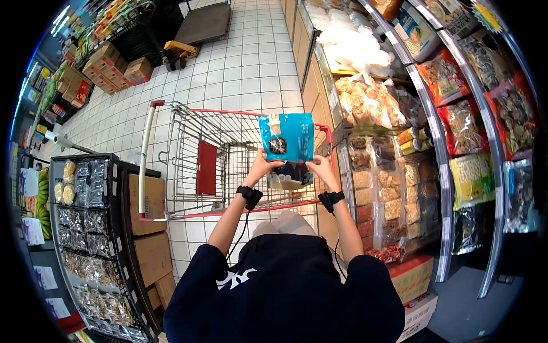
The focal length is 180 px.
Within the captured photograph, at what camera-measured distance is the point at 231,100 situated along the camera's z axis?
1.71 meters

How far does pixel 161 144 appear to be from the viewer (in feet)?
5.32

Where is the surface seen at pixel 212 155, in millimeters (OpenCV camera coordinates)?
(-350, -73, 896)

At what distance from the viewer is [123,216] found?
0.89m

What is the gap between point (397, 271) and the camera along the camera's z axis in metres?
0.63

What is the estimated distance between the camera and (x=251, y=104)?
1.68 metres

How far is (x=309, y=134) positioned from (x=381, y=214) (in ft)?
1.81

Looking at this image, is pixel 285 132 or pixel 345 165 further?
pixel 345 165

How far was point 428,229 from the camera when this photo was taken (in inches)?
27.76

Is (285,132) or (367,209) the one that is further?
(367,209)

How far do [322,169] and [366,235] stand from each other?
44.7 centimetres

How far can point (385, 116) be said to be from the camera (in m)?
0.72

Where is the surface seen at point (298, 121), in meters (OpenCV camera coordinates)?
(0.071, -0.160, 0.580)

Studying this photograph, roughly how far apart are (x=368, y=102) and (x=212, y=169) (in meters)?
0.86

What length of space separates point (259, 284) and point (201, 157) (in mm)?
683

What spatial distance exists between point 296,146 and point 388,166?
1.680ft

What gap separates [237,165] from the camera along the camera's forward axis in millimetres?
1091

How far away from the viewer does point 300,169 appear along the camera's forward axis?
25.88 inches

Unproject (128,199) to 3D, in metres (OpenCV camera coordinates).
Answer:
(-1.130, 0.227, 0.950)

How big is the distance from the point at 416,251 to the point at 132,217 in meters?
1.89
